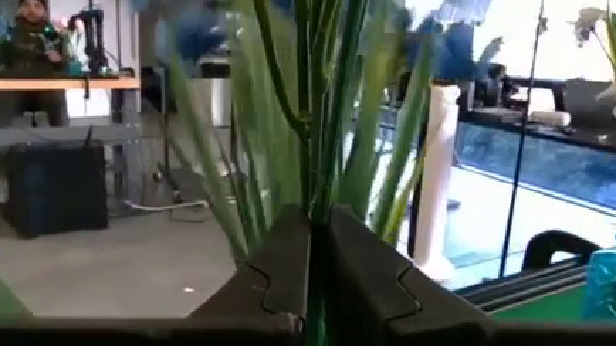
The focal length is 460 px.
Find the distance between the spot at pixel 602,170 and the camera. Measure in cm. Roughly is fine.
316 centimeters

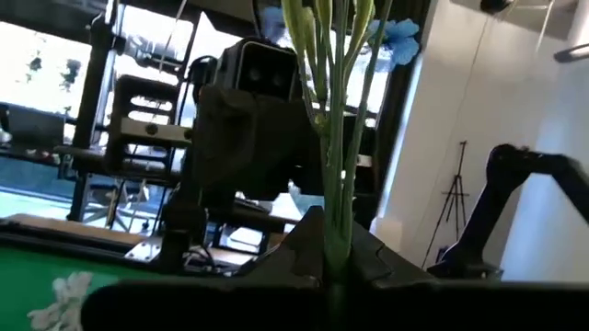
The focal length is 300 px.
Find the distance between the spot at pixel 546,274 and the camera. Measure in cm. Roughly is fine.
235 centimeters

